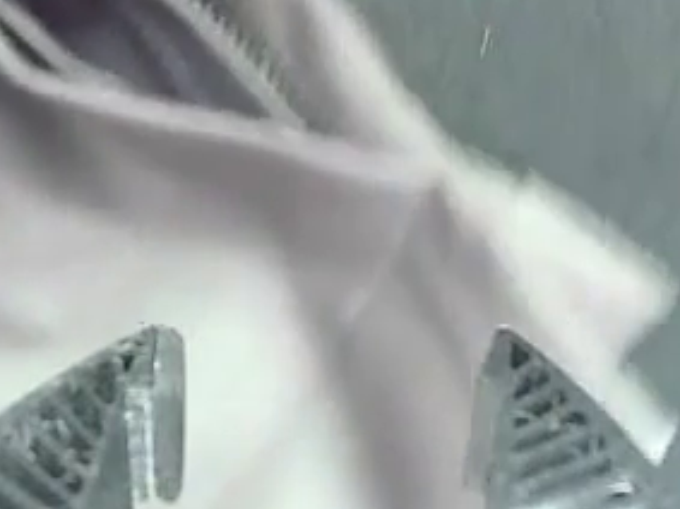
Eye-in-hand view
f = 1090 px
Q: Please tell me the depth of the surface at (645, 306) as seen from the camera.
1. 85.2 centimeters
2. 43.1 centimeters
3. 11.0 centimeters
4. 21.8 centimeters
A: 4. 21.8 centimeters
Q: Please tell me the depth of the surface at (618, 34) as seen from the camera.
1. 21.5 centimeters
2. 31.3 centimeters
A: 1. 21.5 centimeters
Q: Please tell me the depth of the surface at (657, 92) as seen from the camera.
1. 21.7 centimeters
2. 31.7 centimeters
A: 1. 21.7 centimeters
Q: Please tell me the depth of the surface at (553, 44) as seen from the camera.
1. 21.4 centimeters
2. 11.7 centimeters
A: 1. 21.4 centimeters
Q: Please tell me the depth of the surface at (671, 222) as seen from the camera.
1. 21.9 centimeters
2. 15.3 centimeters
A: 1. 21.9 centimeters
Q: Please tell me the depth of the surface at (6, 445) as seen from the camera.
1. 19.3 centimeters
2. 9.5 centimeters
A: 2. 9.5 centimeters
